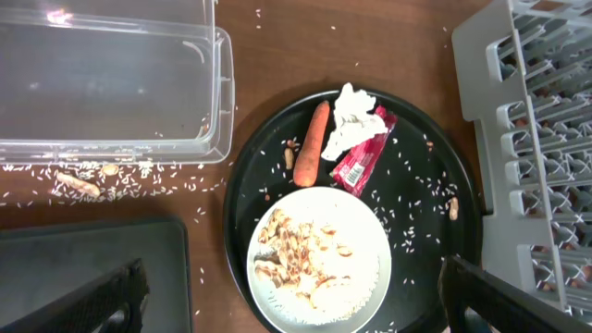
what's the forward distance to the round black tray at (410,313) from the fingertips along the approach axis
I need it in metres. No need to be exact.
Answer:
About 0.21 m
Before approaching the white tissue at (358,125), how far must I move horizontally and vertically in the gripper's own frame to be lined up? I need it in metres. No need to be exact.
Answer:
Right 0.08 m; down 0.06 m
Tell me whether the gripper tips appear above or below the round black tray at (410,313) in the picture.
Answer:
Above
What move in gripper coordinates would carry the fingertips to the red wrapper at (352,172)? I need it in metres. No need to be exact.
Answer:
Right 0.08 m; down 0.12 m; forward 0.30 m
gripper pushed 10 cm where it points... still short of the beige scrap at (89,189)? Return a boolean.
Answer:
True
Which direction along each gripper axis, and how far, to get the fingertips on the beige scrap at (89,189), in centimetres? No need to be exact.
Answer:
Left 25 cm; down 11 cm; forward 23 cm
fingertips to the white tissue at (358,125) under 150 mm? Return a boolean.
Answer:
False
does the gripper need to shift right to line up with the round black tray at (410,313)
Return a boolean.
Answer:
True
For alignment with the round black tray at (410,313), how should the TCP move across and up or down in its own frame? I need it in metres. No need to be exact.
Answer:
Right 0.16 m; down 0.29 m
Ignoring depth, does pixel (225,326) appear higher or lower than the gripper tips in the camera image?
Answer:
Lower
